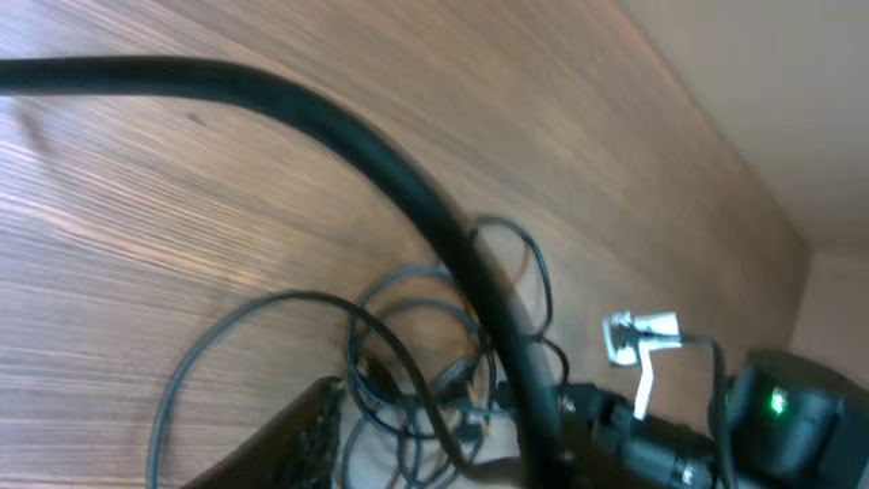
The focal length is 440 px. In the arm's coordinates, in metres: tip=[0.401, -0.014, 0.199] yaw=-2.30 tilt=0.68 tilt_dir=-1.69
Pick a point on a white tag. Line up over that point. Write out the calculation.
White tag: at (638, 333)
Spot straight below the gripper: (244, 272)
Gap right in the image ~ 0.254 m
Gap up in the image ~ -0.050 m
Image right, in the arm's axes = (cos(yaw), sin(yaw)) = (cos(-2.30), sin(-2.30)) = (-0.666, -0.746)
Image up, in the arm's axes = (-sin(yaw), cos(yaw)) = (0.746, -0.666)
Move = gap right * image right + gap up * image up = 0.254 * (-0.666, -0.746) + (-0.050) * (0.746, -0.666) = (-0.206, -0.156) m
Target = tip + move = (0.401, -0.014) + (-0.206, -0.156) = (0.195, -0.170) m
Distance to move = sqrt((-0.206)**2 + (-0.156)**2) = 0.258 m
Already lined up (within 0.02 m)? 0.258 >= 0.02, so no
